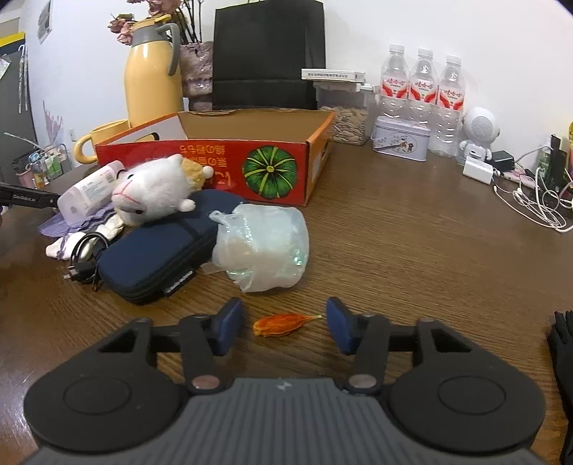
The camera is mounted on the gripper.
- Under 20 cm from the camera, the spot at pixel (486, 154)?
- no
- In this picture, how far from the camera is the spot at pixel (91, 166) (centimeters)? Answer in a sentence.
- It's 47.1 cm away.
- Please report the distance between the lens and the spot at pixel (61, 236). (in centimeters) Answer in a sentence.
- It's 22.7 cm away.
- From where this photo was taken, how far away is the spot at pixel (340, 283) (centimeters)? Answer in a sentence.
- The spot at pixel (340, 283) sits about 19.3 cm away.
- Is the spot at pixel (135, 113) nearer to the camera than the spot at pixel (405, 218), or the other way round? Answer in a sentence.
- It's the spot at pixel (405, 218).
